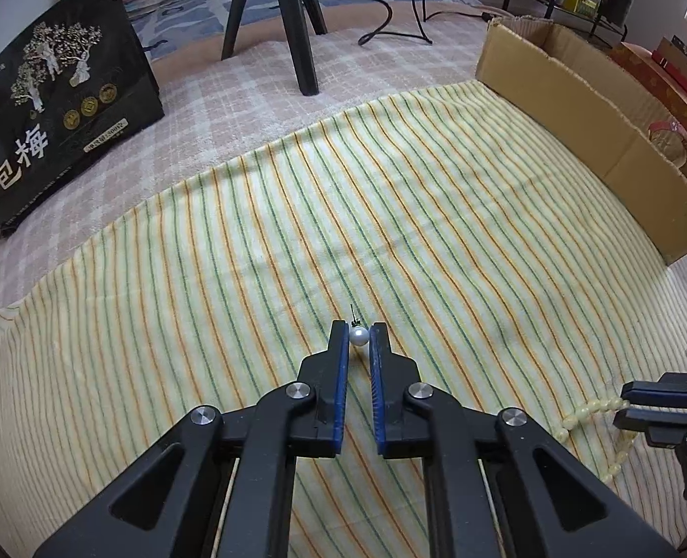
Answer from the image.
How much distance separates the camera from the surface at 233,72?
(A) 0.50 meters (B) 0.23 meters

B

Does the surface at 307,291 lie farther from the camera than the surface at 390,489?
(A) No (B) Yes

B

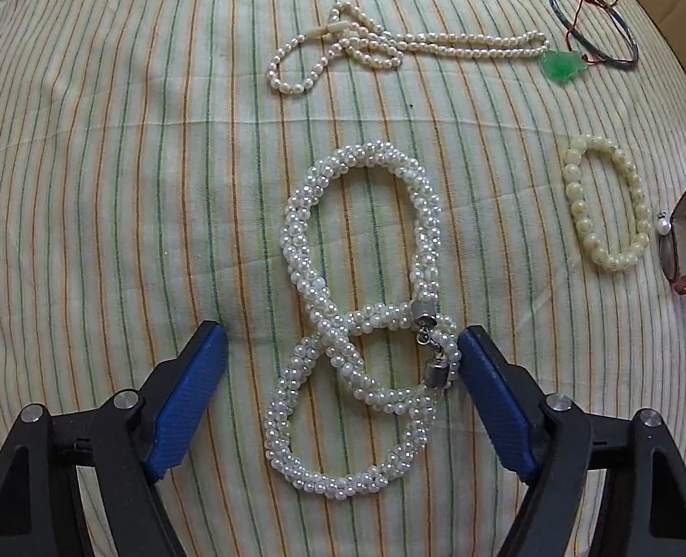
How much distance separates the camera from the surface at 437,380?
(A) 0.23 meters (B) 0.98 meters (C) 0.11 meters (D) 0.47 meters

C

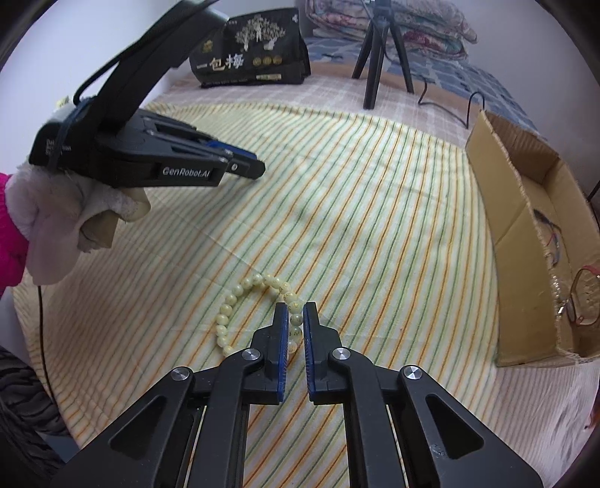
How much distance separates the camera from the surface at 314,271?
(A) 0.30 meters (B) 0.15 meters (C) 0.08 meters (D) 0.04 meters

B

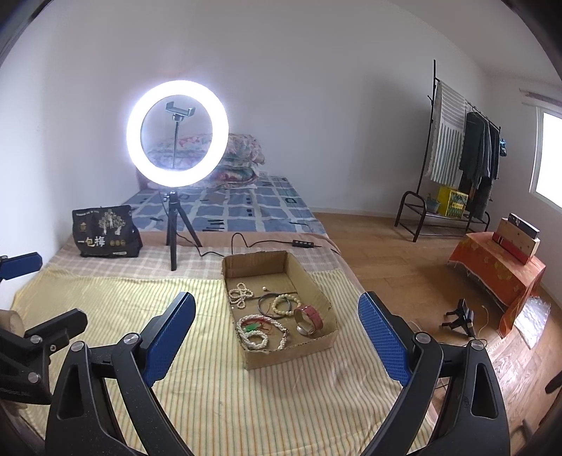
How much distance separates the camera from the surface at 415,128?
(A) 1.64 meters (B) 2.82 meters (C) 4.87 meters

A

